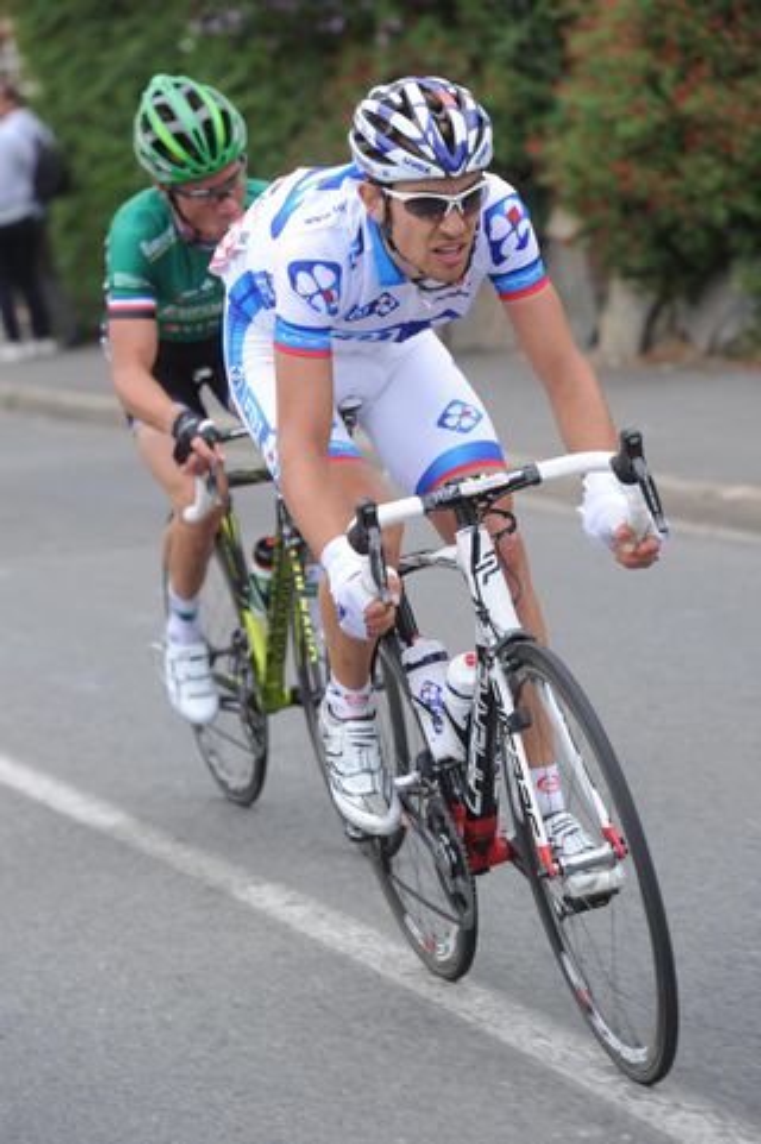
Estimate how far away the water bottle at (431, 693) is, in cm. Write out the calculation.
Opposite edges: (422, 637), (440, 762)
True size ≈ 26.2 cm
Size in the image = √((440 − 422)² + (762 − 637)²) = 126 px
Focal length ≈ 4580 px
Distance from the camera = focal length × true size ÷ size in the image = 4580 × 26.2 ÷ 126 = 952.3 cm
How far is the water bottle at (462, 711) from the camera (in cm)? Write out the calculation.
Opposite edges: (468, 651), (464, 757)
True size ≈ 21.6 cm
Size in the image = √((468 − 464)² + (757 − 651)²) = 106 px
Distance from the camera = focal length × true size ÷ size in the image = 4580 × 21.6 ÷ 106 = 933.3 cm
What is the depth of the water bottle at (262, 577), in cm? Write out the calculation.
Opposite edges: (264, 536), (261, 610)
True size ≈ 19.5 cm
Size in the image = √((264 − 261)² + (610 − 536)²) = 74 px
Distance from the camera = focal length × true size ÷ size in the image = 4580 × 19.5 ÷ 74 = 1206.9 cm
